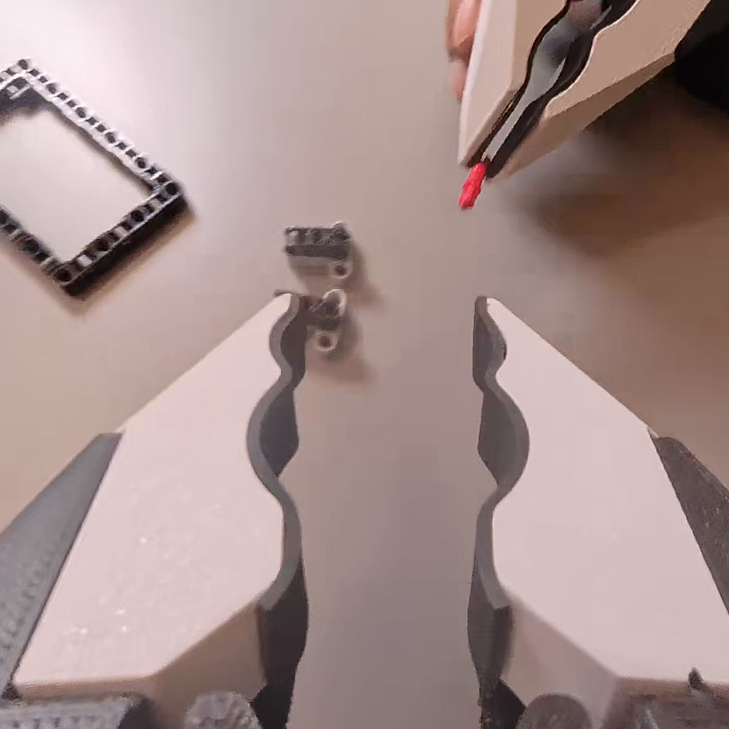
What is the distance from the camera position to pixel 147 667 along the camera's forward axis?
0.065m

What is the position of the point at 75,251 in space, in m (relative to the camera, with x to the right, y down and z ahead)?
(-0.102, -0.040, 0.235)

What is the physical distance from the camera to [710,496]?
0.270ft

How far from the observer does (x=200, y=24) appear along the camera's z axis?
276 mm

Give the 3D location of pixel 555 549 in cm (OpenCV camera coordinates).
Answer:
(2.3, 2.2, 7.6)

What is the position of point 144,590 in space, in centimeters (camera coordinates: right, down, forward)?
(-2.4, 2.5, 7.2)

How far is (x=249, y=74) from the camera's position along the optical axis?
10.56 inches

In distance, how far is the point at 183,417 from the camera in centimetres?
9.8

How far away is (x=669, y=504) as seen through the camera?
8.1cm

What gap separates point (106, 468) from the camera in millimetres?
89

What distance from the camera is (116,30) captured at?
0.893 ft

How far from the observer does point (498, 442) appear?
0.345 ft
